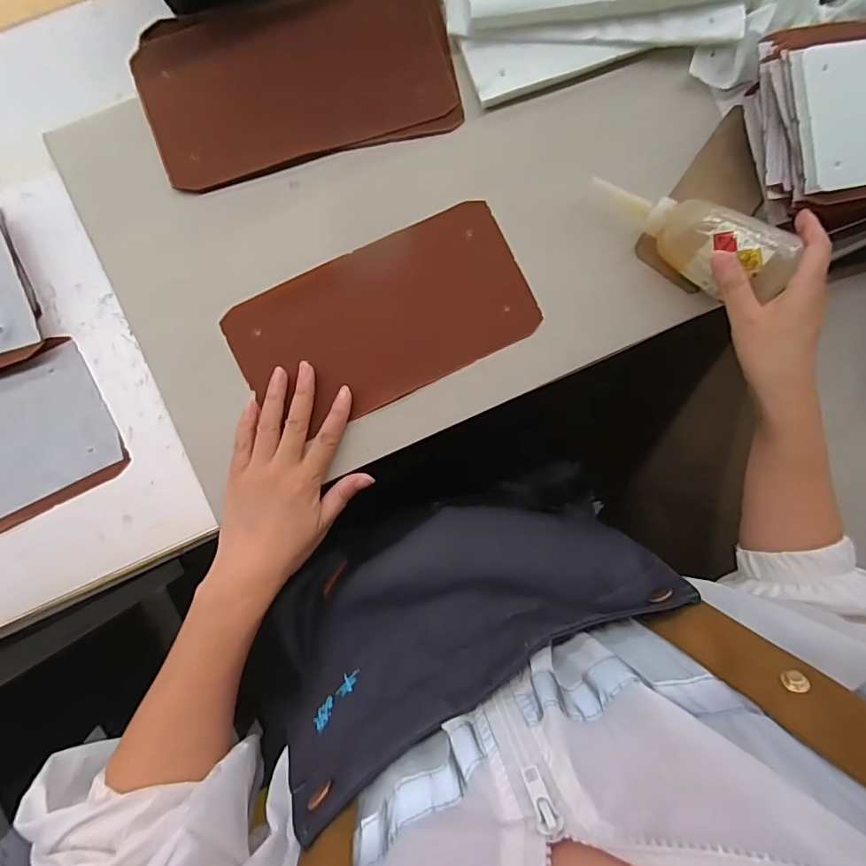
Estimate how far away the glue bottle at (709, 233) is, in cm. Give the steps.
Endpoints: (592, 184), (798, 262)
Actual size ≈ 18.2 cm
Size in pixels = √((798 - 592)² + (262 - 184)²) = 220 px
Focal length ≈ 500 px
Depth = focal length × actual size / size in pixels = 500 × 18.2 / 220 = 41.4 cm
